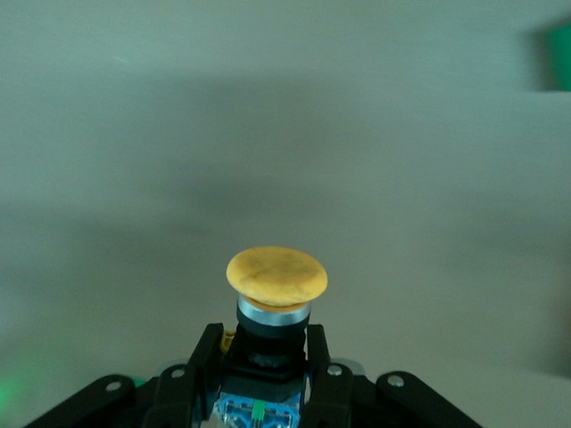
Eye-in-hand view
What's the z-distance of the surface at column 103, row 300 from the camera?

Seen from the camera, the surface at column 103, row 300 lies at a depth of 46.6 cm.

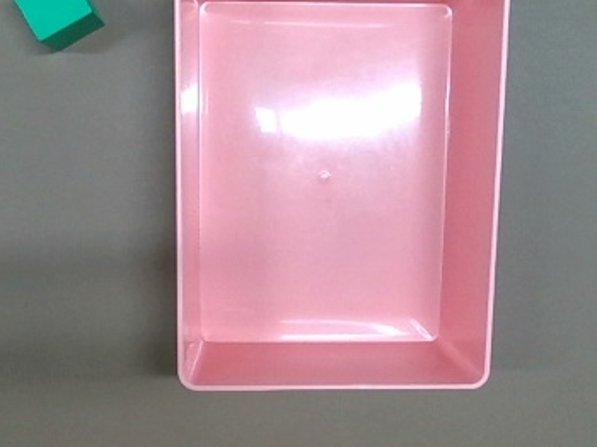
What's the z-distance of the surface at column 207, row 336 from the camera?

Seen from the camera, the surface at column 207, row 336 lies at a depth of 58.9 cm.

